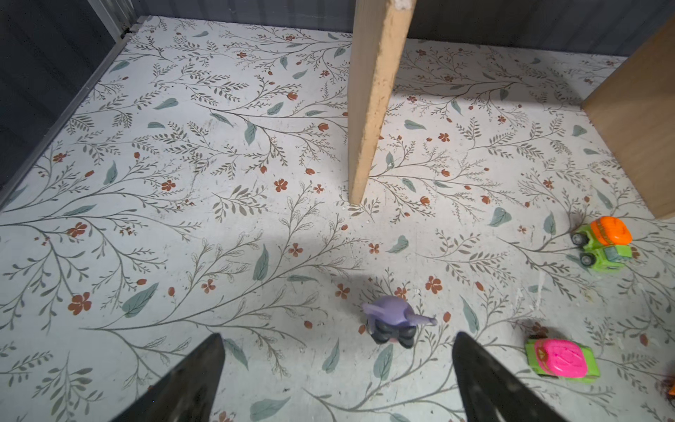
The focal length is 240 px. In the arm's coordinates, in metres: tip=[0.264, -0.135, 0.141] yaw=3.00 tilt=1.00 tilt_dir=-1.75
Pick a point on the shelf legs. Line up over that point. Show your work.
Shelf legs: pixel (377, 98)
Going straight down, the gripper lands at: (327, 354)
Error right in the image ≈ 0.028 m
Error up in the image ≈ 0.137 m
Image right, in the arm's axes = (cos(yaw), sin(yaw)) = (cos(3.00), sin(3.00)) = (-0.990, 0.141)
Image up, in the arm's axes = (-sin(yaw), cos(yaw)) = (-0.141, -0.990)
Move = error right * image right + error up * image up = 0.028 * (-0.990, 0.141) + 0.137 * (-0.141, -0.990) = (-0.047, -0.132) m
Goal = tip + move = (0.264, -0.135) + (-0.047, -0.132) = (0.217, -0.267) m
Distance to move = sqrt((-0.047)^2 + (-0.132)^2) = 0.140 m
Lined up to begin with (within 0.02 m)? 0.140 >= 0.02, so no
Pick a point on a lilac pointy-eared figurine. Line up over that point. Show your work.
Lilac pointy-eared figurine: pixel (393, 323)
Going straight down, the gripper lands at: (327, 354)
Error right in the image ≈ 0.047 m
Error up in the image ≈ 0.018 m
Image right, in the arm's axes = (cos(yaw), sin(yaw)) = (cos(3.00), sin(3.00)) = (-0.990, 0.141)
Image up, in the arm's axes = (-sin(yaw), cos(yaw)) = (-0.141, -0.990)
Move = error right * image right + error up * image up = 0.047 * (-0.990, 0.141) + 0.018 * (-0.141, -0.990) = (-0.049, -0.011) m
Goal = tip + move = (0.264, -0.135) + (-0.049, -0.011) = (0.215, -0.146) m
Distance to move = sqrt((-0.049)^2 + (-0.011)^2) = 0.050 m
Lined up to begin with (within 0.02 m)? 0.050 >= 0.02, so no
